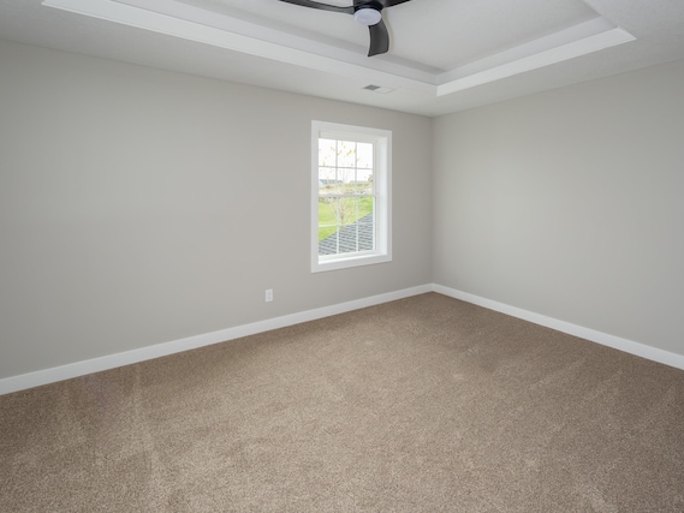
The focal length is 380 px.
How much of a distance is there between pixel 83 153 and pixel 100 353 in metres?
1.57

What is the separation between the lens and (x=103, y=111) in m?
2.97

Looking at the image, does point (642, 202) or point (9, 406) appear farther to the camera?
point (642, 202)

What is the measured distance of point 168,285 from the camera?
336cm

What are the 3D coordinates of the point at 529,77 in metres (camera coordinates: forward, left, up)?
(3.32, -1.67, 1.59)

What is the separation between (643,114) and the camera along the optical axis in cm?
308

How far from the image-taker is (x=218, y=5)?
2566 mm

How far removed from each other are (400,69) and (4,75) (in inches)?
122

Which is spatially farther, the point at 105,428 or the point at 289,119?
the point at 289,119

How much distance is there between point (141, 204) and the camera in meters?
3.17

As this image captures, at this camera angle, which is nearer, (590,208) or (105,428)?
(105,428)

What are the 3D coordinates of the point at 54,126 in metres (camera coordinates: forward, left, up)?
(2.81, 2.07, 0.94)

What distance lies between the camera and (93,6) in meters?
2.24

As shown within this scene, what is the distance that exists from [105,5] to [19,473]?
8.54 ft

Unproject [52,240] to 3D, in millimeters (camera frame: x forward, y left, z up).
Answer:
(2859, 2131, 115)

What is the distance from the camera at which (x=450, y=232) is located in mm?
5031

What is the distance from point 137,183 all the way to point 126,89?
0.73 meters

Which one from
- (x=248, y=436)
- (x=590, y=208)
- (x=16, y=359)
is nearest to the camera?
(x=248, y=436)

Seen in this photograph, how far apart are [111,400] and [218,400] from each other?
2.39 feet

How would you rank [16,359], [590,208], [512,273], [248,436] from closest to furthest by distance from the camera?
[248,436] → [16,359] → [590,208] → [512,273]

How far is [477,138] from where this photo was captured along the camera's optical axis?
453 centimetres

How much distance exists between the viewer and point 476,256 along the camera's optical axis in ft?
15.5

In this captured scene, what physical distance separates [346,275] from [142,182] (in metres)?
2.31
